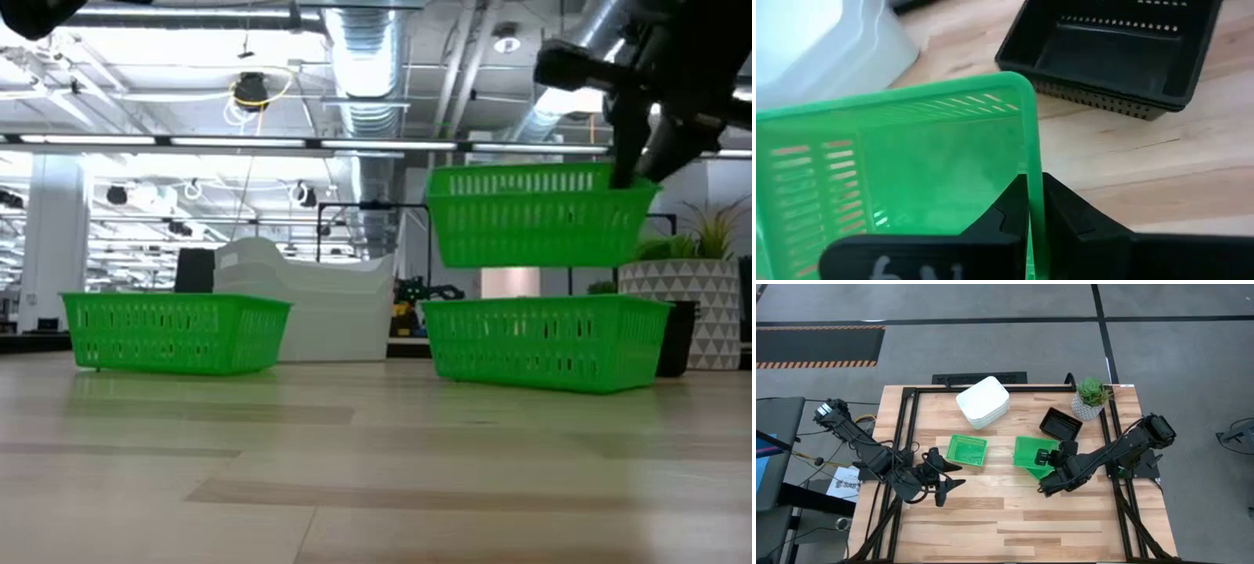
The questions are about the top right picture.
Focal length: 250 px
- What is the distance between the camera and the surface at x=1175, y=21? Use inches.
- Approximately 9.2 in.
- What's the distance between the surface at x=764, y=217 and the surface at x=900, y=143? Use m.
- Close to 0.084 m.
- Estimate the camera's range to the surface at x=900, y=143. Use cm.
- 17.5 cm or so.
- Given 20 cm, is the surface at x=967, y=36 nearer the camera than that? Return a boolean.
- False
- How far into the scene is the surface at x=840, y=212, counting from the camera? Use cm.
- 17.4 cm, roughly.
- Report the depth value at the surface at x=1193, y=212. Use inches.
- Approximately 8.1 in.
